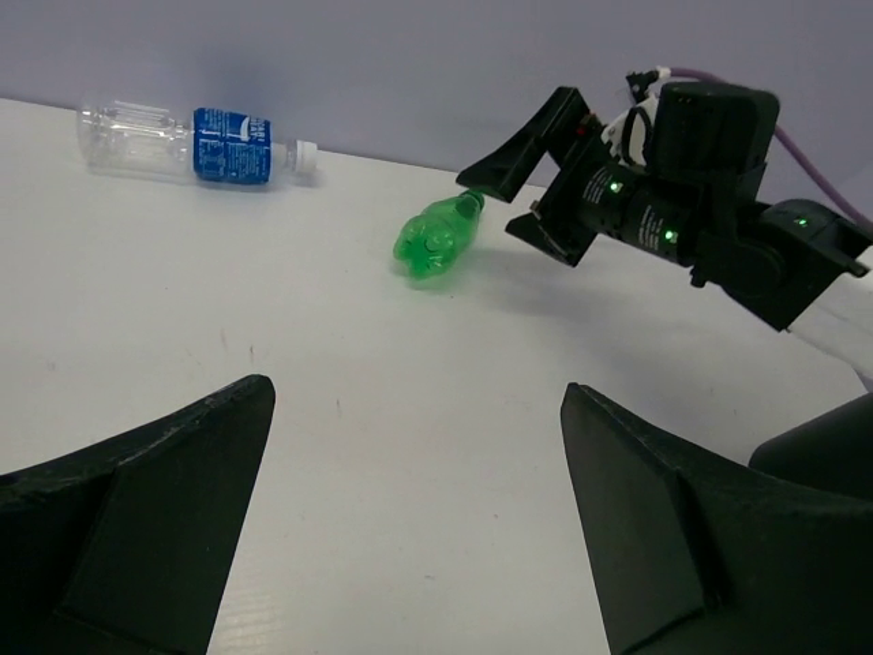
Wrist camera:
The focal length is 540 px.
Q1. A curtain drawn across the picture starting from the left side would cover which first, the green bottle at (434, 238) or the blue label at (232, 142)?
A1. The blue label.

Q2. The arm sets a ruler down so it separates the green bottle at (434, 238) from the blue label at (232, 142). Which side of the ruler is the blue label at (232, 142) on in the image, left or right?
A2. Left.

